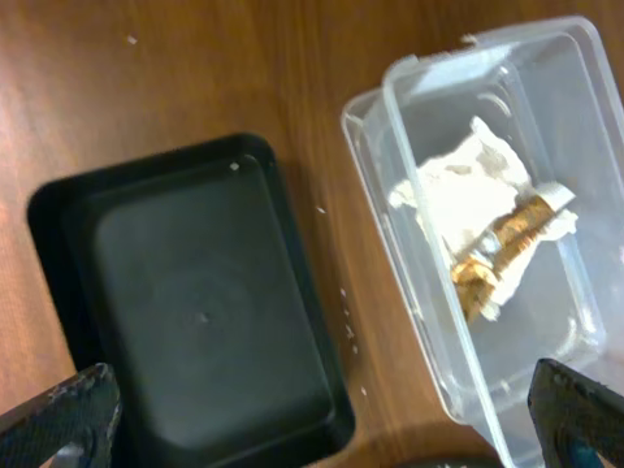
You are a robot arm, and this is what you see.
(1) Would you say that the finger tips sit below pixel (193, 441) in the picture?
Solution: No.
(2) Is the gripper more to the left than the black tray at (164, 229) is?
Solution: no
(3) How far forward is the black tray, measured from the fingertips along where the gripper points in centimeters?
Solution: Projected onto the approach axis, the distance from the fingertips to the black tray comes to 25.0 centimetres.
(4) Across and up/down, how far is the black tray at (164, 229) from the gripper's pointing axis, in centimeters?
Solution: To line the gripper up with the black tray at (164, 229) in its own frame, it should move 13.9 centimetres to the left and 8.0 centimetres down.
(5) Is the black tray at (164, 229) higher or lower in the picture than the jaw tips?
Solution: In the picture, the black tray at (164, 229) appears higher than the jaw tips.
